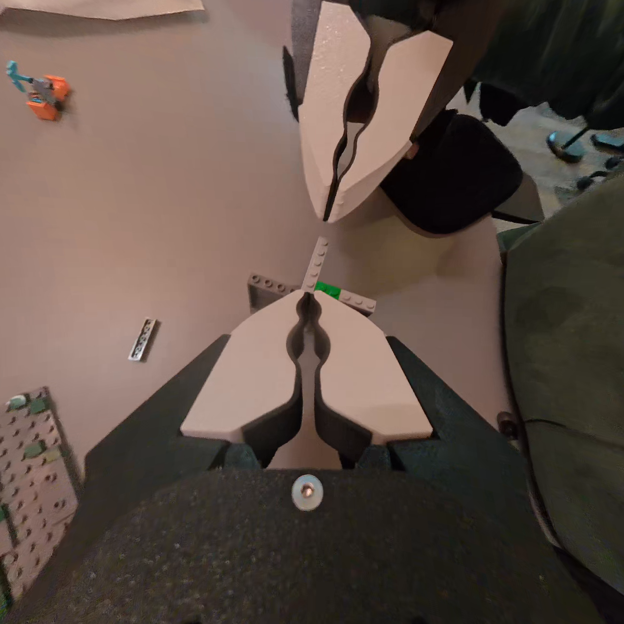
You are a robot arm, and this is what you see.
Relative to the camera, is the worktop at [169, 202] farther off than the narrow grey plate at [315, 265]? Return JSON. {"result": true}
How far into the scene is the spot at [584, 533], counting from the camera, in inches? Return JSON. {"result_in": 6.8}
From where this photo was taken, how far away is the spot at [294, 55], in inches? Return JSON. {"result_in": 5.0}
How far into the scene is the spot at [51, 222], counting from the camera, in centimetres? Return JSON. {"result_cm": 21.0}
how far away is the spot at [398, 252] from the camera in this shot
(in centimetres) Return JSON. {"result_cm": 26.4}
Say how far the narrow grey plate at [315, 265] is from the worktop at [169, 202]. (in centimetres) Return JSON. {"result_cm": 16.7}
